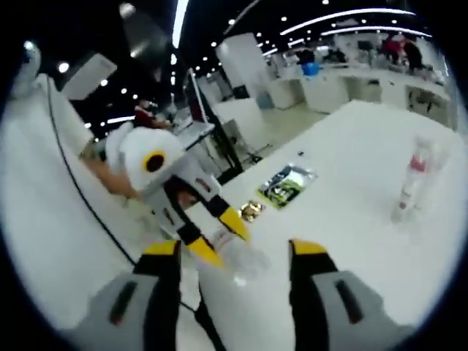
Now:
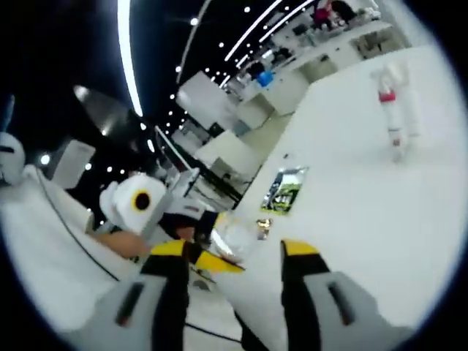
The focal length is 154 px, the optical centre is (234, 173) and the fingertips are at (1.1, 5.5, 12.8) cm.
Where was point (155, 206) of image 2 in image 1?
[165, 169]
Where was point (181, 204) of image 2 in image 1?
[194, 175]
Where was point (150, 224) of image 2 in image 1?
[153, 184]
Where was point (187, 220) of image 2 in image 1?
[192, 191]
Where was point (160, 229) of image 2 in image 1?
[161, 191]
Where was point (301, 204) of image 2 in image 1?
[298, 205]
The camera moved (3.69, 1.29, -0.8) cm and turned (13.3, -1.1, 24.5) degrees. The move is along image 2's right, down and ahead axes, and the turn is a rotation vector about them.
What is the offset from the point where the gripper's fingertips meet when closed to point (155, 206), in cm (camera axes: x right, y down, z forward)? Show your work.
Match in image 1: (165, 169)
Lens distortion: too large to triangulate
Depth by eye ≈ 17.7 cm
Right of the camera ≈ -10.3 cm
Down from the camera ≈ 4.3 cm
From the fingertips = (right, down, depth) - fingertips = (-10.3, 4.3, 17.7) - (1.1, 5.5, 12.8) = (-11.4, -1.2, 4.9) cm
Would the fingertips close on that exact spot? no
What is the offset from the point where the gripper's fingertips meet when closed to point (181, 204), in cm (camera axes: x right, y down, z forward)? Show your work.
Match in image 1: (194, 175)
Lens distortion: too large to triangulate
Depth by eye ≈ 19.8 cm
Right of the camera ≈ -7.2 cm
Down from the camera ≈ 4.2 cm
From the fingertips = (right, down, depth) - fingertips = (-7.2, 4.2, 19.8) - (1.1, 5.5, 12.8) = (-8.3, -1.3, 7.0) cm
Would the fingertips close on that exact spot? no
